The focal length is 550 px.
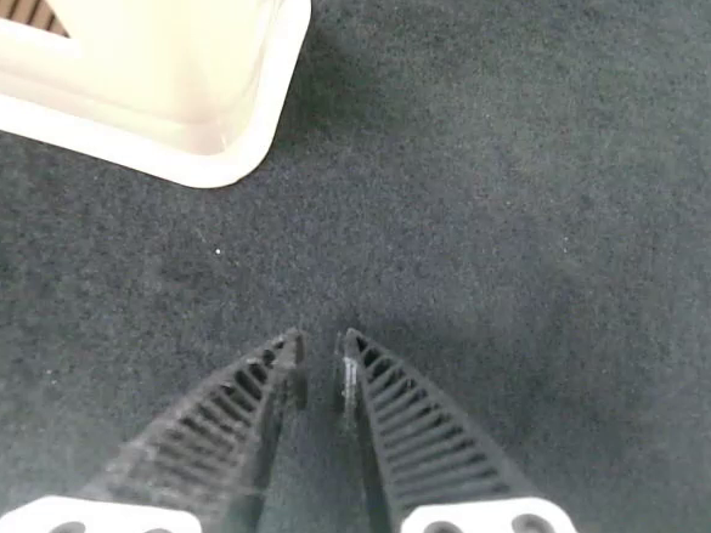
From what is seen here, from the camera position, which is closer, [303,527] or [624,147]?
[303,527]

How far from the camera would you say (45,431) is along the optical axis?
0.127 meters

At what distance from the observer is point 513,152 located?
15.4cm

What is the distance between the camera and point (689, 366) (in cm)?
15.5

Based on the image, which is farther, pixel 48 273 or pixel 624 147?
pixel 624 147

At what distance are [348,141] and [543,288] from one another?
0.217 ft

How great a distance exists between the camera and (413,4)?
0.510 ft

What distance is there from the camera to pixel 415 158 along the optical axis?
150 mm

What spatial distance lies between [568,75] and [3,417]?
0.172m

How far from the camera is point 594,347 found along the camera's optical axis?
151 mm

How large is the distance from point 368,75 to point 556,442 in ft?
0.359

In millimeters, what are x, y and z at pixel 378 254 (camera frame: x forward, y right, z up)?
(145, 6, 3)

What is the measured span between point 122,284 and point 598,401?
12.7cm

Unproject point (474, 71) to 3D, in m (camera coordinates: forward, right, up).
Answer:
(0.156, 0.033, 0.055)

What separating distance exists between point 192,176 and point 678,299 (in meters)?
0.136

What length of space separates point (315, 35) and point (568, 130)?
0.247 ft

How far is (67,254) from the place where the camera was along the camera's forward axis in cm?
13.2

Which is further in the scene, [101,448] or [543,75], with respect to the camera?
[543,75]

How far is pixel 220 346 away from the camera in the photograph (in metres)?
0.136

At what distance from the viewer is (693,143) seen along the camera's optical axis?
0.538 feet

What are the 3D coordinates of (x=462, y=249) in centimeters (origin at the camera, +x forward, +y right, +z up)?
(14.9, 2.9, 0.5)
